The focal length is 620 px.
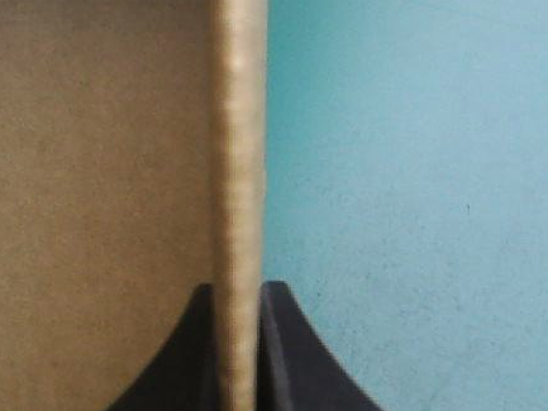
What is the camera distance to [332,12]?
20.16 inches

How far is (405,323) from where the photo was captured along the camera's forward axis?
40.6cm

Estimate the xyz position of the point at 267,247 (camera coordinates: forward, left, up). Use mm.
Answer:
(430, 4, -28)

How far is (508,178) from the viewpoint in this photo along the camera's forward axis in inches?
17.43

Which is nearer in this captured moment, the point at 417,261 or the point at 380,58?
the point at 417,261

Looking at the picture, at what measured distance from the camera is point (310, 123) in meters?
0.469

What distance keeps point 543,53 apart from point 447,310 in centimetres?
21.8

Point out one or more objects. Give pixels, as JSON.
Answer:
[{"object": "board", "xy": [236, 206]}]

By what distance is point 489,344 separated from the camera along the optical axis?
0.399 meters

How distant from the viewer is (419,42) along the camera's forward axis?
49.5 centimetres

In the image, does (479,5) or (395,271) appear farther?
(479,5)

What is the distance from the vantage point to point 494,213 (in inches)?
17.06

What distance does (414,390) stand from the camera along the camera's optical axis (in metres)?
0.390

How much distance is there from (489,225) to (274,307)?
351 mm

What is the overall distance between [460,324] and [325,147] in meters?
0.150

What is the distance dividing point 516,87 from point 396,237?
0.498ft

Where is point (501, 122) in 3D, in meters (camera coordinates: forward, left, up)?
(0.462, -0.164, 0.061)
